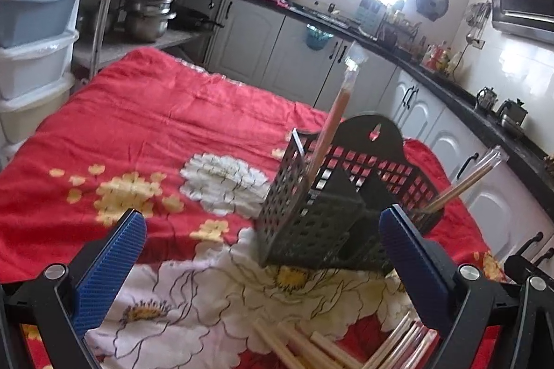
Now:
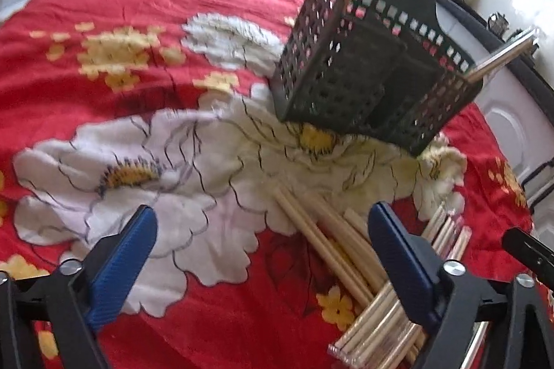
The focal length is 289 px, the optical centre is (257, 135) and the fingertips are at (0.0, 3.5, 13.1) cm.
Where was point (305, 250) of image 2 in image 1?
[276, 364]
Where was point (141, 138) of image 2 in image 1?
[152, 284]
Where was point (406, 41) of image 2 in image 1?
[365, 197]
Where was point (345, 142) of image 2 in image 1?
[316, 277]
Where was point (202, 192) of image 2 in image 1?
[199, 323]
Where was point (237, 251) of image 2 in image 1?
[224, 367]
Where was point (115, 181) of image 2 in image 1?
[134, 316]
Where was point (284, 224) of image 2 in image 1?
[261, 346]
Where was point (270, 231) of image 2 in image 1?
[250, 352]
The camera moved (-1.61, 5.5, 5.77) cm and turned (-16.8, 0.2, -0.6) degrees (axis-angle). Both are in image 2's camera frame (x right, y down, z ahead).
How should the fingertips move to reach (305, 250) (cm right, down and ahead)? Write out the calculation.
Match in image 1: (276, 364)
Lens distortion: significant, but it mostly cancels in the depth
With the camera's turn undone = (276, 364) rotated by (16.8, -0.2, 0.6) degrees = (270, 249)
Disparity in x = 270 - 305 = -35 px
Pixels from centre = 270 - 257 = 13 px
Depth = (focal length × move right - pixels from centre × move ahead) / disparity = (289 × (-1.61) - 13 × 5.77) / (-35) = (-465.29 - 75.01) / (-35) = -540.3 / (-35) = 15.4 cm
Right of the camera ≈ 2.7 cm
Down from the camera ≈ 6.6 cm
Offset = (right, down, depth) - fingertips = (2.7, 6.6, 15.4) - (0.0, 3.5, 13.1) = (2.7, 3.1, 2.3) cm
Between the fingers? no
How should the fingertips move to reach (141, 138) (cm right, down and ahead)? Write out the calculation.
Match in image 1: (152, 284)
Lens distortion: too large to triangulate
Depth ≈ 16.8 cm
Right of the camera ≈ -7.2 cm
Down from the camera ≈ 0.2 cm
Offset = (right, down, depth) - fingertips = (-7.2, 0.2, 16.8) - (0.0, 3.5, 13.1) = (-7.2, -3.3, 3.7) cm
Between the fingers? no
